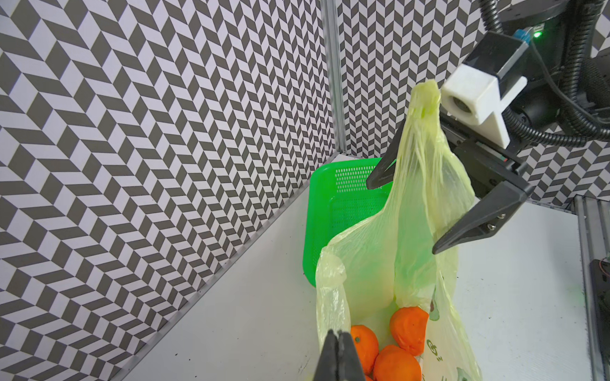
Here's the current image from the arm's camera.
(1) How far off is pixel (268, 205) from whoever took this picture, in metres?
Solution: 0.692 m
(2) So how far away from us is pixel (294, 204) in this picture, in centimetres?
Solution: 71.3 cm
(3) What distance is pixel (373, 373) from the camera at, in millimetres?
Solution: 322 mm
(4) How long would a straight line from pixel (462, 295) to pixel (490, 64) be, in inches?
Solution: 17.3 in
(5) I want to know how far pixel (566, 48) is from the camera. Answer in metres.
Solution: 0.185 m
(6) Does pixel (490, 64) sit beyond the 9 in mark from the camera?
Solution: no
